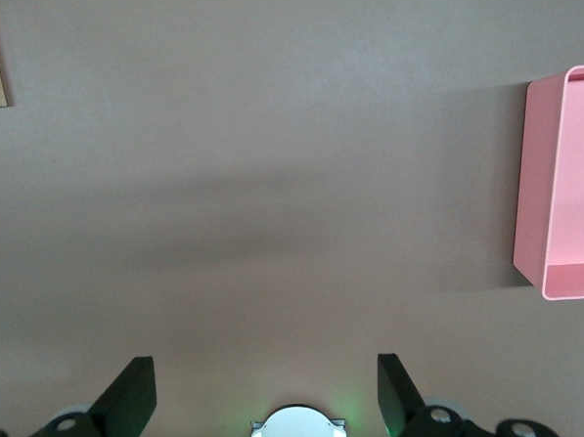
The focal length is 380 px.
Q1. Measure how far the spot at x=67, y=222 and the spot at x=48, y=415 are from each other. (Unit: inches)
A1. around 17.1 inches

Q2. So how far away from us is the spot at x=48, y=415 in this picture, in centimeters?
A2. around 77.3 centimeters

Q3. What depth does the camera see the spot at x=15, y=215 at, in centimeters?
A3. around 65.7 centimeters

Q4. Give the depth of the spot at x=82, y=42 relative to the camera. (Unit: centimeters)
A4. around 57.7 centimeters

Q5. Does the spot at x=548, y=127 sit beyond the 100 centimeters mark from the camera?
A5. nope

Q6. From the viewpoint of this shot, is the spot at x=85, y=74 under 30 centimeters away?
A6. nope

